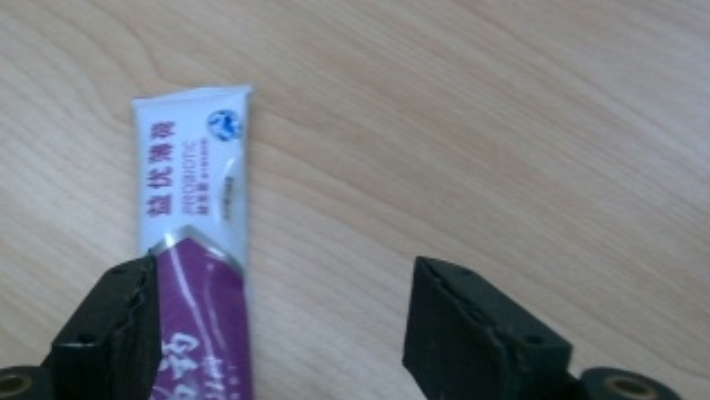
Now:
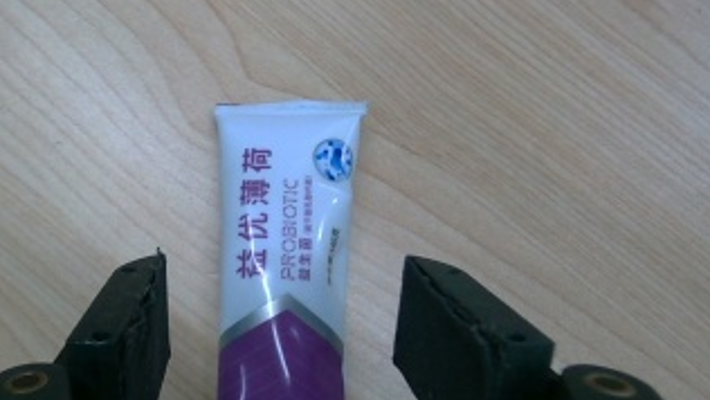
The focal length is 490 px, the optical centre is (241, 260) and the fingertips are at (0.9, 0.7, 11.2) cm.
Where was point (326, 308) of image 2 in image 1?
[224, 238]
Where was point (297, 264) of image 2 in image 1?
[196, 202]
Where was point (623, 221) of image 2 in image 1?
[477, 162]
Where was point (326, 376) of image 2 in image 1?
[228, 292]
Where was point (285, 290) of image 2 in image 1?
[186, 222]
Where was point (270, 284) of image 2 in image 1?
[175, 219]
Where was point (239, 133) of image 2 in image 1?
[149, 114]
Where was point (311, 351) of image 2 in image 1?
[212, 271]
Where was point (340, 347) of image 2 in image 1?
[240, 271]
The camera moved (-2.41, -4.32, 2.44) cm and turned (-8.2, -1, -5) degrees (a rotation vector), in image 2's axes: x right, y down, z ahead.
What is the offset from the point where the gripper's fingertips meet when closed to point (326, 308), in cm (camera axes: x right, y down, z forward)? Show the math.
Match in image 1: (224, 238)
Lens distortion: small
With the camera's turn undone = (224, 238) rotated by (8.2, 1, 5) degrees = (237, 166)
Disparity in y = 166 - 308 = -142 px
Pixels from centre = 166 - 260 = -94 px
Depth = (focal length * move down - pixels from centre * move ahead) / disparity = (490 * (-4.32) - (-94) * 2.44) / (-142) = (-2116.8 - (-229.36)) / (-142) = -1887.44 / (-142) = 13.3 cm
Right of the camera = (x - centre x) * depth / focal length = (326 - 241) * 13.3 / 490 = 2.3 cm
Down from the camera = (y - centre y) * depth / focal length = (308 - 260) * 13.3 / 490 = 1.3 cm
Offset = (right, down, depth) - fingertips = (2.3, 1.3, 13.3) - (0.9, 0.7, 11.2) = (1.4, 0.6, 2.1) cm
Between the fingers? no
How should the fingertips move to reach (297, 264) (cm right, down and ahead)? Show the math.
Match in image 1: (196, 202)
Lens distortion: small
With the camera's turn undone = (196, 202) rotated by (8.2, 1, 5) degrees = (212, 126)
Disparity in y = 126 - 264 = -138 px
Pixels from centre = 126 - 260 = -134 px
Depth = (focal length * move down - pixels from centre * move ahead) / disparity = (490 * (-4.32) - (-134) * 2.44) / (-138) = (-2116.8 - (-326.96)) / (-138) = -1789.84 / (-138) = 13.0 cm
Right of the camera = (x - centre x) * depth / focal length = (297 - 241) * 13.0 / 490 = 1.5 cm
Down from the camera = (y - centre y) * depth / focal length = (264 - 260) * 13.0 / 490 = 0.1 cm
Offset = (right, down, depth) - fingertips = (1.5, 0.1, 13.0) - (0.9, 0.7, 11.2) = (0.6, -0.6, 1.8) cm
Between the fingers? no
